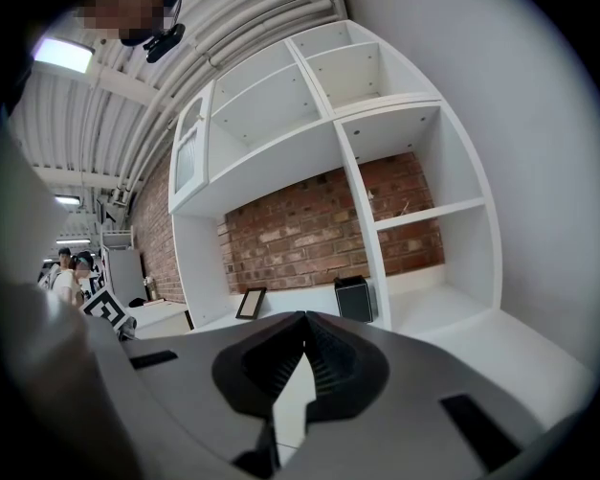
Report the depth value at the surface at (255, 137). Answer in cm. 60.3
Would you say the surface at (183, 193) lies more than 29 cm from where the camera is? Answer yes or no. Yes
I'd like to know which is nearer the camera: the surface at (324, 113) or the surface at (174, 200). surface at (324, 113)
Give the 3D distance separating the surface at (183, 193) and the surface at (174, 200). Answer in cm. 8.2
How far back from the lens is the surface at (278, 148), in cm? 33.2
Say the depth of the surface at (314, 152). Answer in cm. 37.8
